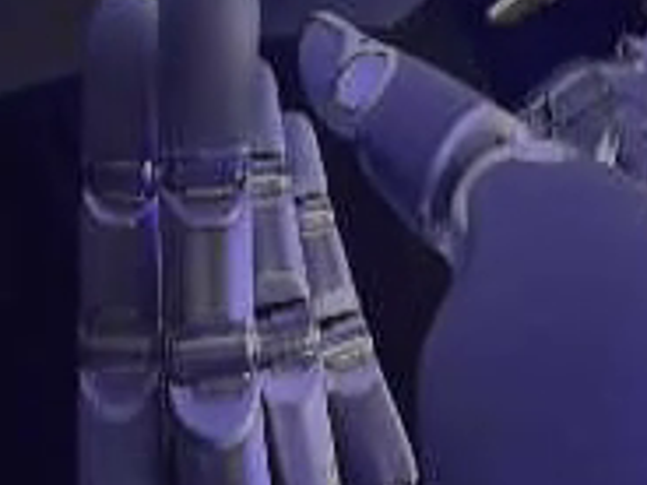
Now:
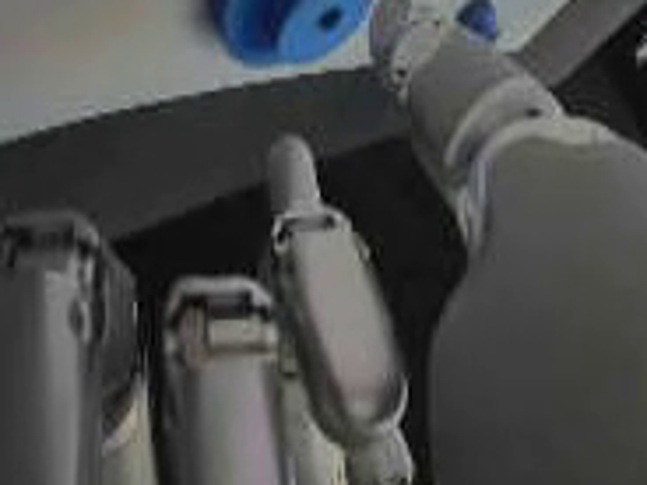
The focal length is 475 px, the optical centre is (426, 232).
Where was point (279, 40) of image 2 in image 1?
out of view
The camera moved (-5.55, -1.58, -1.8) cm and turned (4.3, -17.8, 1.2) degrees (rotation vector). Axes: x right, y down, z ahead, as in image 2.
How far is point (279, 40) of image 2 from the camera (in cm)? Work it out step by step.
In image 1: out of view, so can't triangulate
Estimated depth ≈ 12.8 cm
